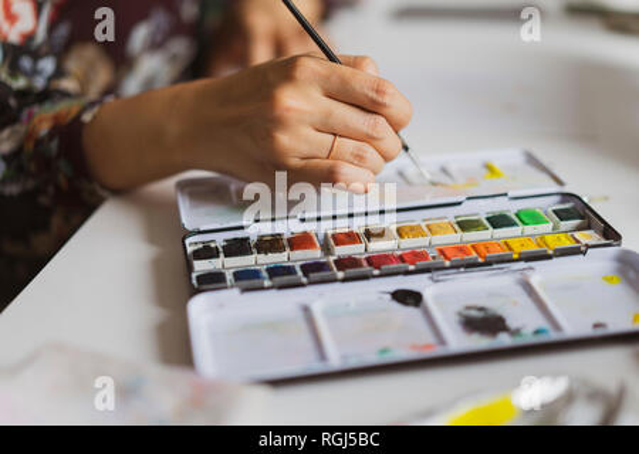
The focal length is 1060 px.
Report the depth value at the spot at pixel (112, 327). In cm, please. Just the number.
Answer:
47.1
Give me the depth of the watercolor palette at (395, 246). In cm, please. Just the number.
Answer:
50.3
I want to know how far the paint box lid at (401, 172) is from the camera. In cm, please. Just the number.
Answer:
58.2
How far from the camera would you say the spot at pixel (465, 386) is (cm)? Just the number.
Answer:
43.0
Could you estimate how far the spot at pixel (394, 283) is from the camera (cm)? Just the number.
Answer:
47.7
Is distance camera to the spot at pixel (631, 342) smaller than 30 cm? Write 1 for yes and 0 for no.
Answer:
0
